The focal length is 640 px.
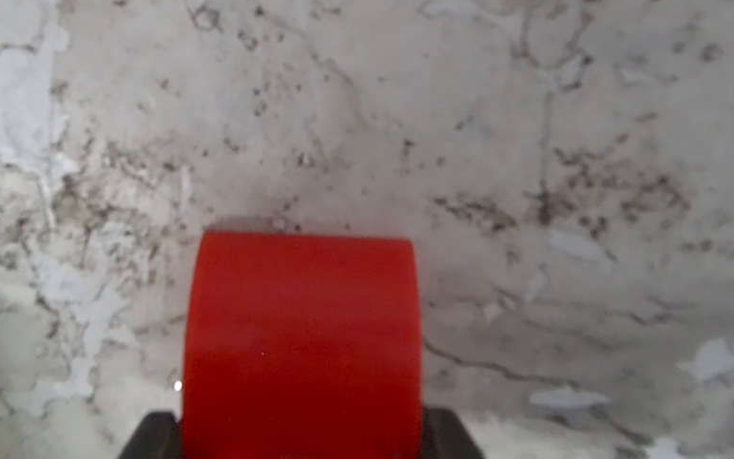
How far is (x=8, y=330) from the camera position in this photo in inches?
4.10

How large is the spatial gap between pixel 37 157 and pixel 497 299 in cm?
7.3

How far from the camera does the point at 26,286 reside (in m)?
0.101

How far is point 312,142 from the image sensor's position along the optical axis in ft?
0.302

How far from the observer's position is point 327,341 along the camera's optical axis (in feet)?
0.284

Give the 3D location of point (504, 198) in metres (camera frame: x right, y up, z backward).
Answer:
(0.020, 0.005, -0.098)

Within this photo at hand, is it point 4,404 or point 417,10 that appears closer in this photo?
point 417,10

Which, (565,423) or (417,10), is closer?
(417,10)

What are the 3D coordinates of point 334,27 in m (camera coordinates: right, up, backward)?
(-0.004, 0.026, -0.084)

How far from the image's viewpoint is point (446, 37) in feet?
0.283

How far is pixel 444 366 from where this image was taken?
112 mm

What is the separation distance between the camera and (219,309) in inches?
3.39

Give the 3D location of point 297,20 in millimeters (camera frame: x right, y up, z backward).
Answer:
(-9, 27, -84)

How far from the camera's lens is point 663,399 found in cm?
11.7

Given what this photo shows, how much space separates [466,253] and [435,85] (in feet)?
0.084

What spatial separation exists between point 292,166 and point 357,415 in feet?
0.105

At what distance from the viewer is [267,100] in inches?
3.49

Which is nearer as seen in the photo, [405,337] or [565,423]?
[405,337]

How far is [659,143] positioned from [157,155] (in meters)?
0.072

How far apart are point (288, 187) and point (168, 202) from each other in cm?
1.8
